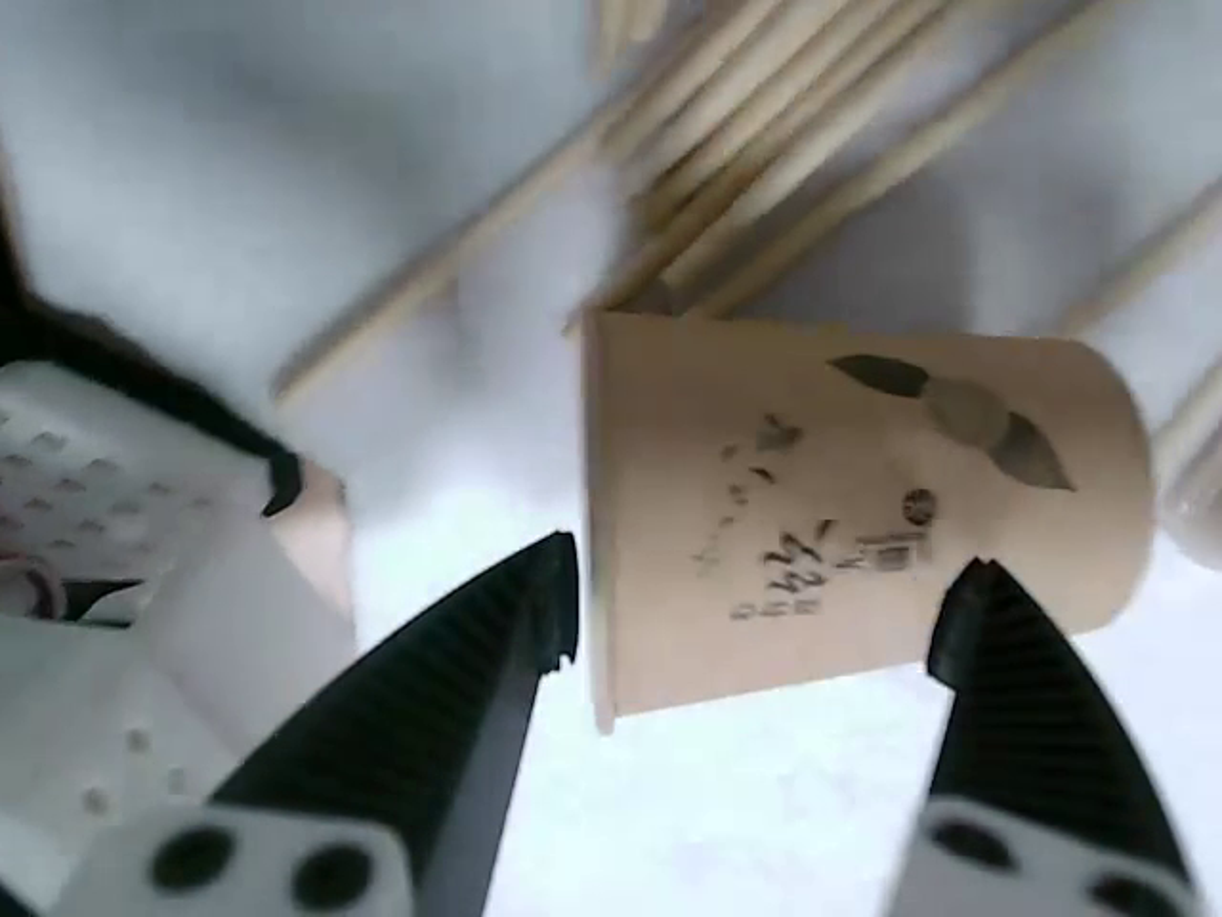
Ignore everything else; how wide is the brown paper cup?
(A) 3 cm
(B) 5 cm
B
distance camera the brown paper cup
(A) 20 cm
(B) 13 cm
B
